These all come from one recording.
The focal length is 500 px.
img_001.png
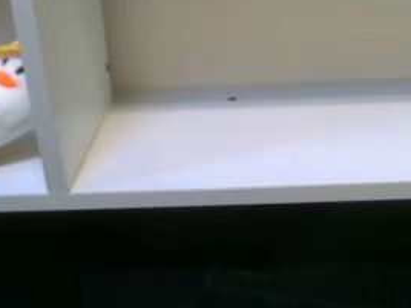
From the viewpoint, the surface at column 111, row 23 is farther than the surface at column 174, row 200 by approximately 5.3 inches.
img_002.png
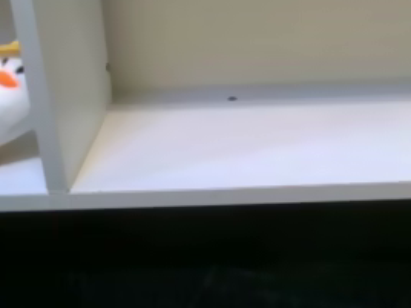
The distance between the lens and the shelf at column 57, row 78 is 11.8 inches.
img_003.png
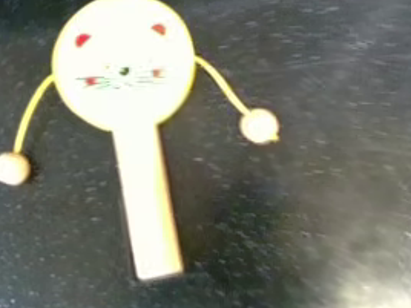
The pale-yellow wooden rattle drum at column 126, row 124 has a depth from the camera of 6.6 inches.
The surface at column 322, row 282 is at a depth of 6.9 inches.
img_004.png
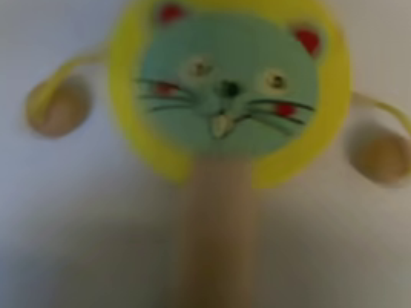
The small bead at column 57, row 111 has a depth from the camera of 4.2 inches.
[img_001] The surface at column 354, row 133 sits 14.7 inches from the camera.
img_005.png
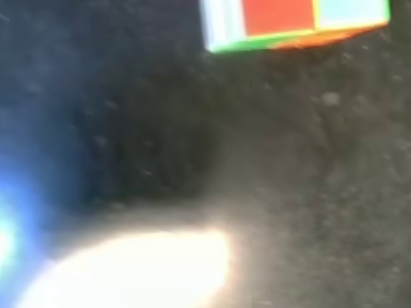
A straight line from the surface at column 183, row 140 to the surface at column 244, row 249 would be 2.1 inches long.
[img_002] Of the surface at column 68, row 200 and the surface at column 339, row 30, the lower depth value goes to the surface at column 68, row 200.
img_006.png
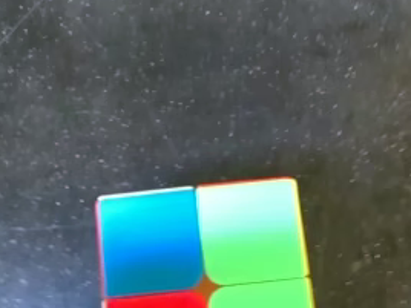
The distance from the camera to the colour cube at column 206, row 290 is 4.6 inches.
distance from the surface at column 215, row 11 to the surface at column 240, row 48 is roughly 0.7 inches
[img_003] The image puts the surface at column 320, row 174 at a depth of 7.0 inches.
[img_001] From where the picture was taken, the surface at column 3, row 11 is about 16.6 inches away.
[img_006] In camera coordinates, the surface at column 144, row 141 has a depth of 7.0 inches.
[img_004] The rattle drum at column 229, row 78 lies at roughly 4.2 inches from the camera.
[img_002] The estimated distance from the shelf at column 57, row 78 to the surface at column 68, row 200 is 2.9 inches.
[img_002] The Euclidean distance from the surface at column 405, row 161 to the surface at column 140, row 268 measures 8.1 inches.
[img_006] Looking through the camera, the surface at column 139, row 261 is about 4.7 inches away.
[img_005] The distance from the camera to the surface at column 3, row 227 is 7.6 inches.
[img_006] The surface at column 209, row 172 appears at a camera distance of 6.9 inches.
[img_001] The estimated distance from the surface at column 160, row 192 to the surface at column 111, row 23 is 7.9 inches.
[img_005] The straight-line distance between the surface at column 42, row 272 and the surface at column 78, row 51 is 3.5 inches.
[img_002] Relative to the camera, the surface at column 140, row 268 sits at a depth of 15.0 inches.
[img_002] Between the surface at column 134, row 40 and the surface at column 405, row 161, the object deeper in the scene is the surface at column 134, row 40.
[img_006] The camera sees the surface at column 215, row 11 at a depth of 7.5 inches.
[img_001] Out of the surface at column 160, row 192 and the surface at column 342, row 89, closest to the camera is the surface at column 160, row 192.
